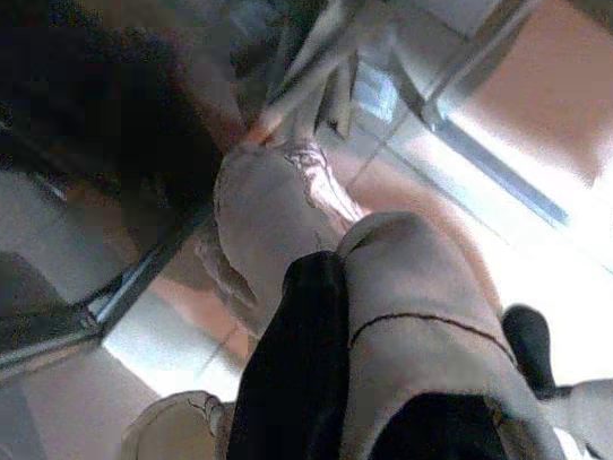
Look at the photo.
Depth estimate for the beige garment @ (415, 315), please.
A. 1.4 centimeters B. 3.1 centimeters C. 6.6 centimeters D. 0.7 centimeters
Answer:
C. 6.6 centimeters
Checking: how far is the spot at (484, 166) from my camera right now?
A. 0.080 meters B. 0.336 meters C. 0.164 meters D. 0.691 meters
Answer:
D. 0.691 meters
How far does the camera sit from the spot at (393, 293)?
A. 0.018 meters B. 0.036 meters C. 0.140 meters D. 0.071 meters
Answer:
D. 0.071 meters
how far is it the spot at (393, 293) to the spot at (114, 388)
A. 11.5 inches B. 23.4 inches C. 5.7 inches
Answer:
B. 23.4 inches
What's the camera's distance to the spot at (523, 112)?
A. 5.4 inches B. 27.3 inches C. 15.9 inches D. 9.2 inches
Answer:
B. 27.3 inches
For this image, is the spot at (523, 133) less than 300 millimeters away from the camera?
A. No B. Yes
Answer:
A. No
